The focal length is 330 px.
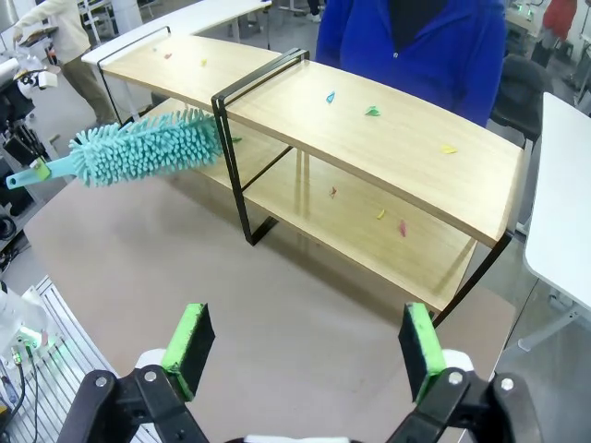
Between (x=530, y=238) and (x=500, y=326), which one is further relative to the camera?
(x=530, y=238)

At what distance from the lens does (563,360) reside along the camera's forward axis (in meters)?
1.111

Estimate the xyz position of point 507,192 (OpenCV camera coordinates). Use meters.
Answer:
(0.259, -0.044, 0.349)

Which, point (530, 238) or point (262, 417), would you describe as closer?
point (262, 417)

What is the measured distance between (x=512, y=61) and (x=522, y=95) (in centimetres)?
27.4

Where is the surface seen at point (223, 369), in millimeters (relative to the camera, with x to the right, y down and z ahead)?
(-131, 258, 561)

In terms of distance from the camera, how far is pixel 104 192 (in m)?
0.837

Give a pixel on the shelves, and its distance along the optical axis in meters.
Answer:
(406, 138), 0.402 meters

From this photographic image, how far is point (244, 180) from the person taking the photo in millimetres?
617

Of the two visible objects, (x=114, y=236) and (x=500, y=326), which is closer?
(x=500, y=326)

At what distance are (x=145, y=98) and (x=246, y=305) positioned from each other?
2.052 m

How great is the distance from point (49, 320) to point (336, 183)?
0.866 metres

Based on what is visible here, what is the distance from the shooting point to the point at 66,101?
2.569 m

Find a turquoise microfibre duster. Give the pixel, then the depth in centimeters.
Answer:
[149, 142], 51.8 centimeters

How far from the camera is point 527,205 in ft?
4.859

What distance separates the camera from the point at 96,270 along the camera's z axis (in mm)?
687

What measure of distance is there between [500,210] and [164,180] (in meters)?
0.793

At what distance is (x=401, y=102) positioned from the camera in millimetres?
455

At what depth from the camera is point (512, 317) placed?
0.589 m
